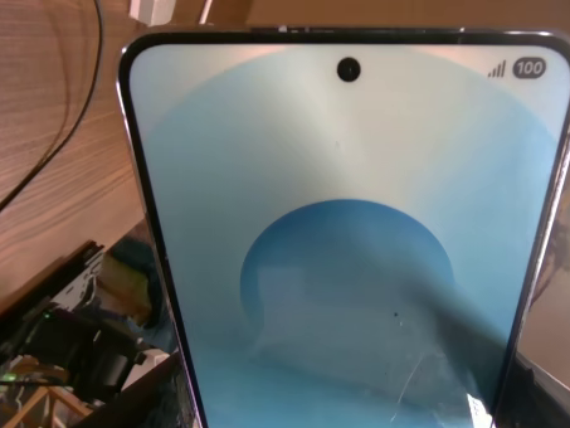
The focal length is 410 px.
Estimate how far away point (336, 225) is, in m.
0.075
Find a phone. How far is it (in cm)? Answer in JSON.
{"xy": [351, 151], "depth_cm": 6.9}
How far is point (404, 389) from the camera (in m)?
0.091
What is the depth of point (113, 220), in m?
0.650
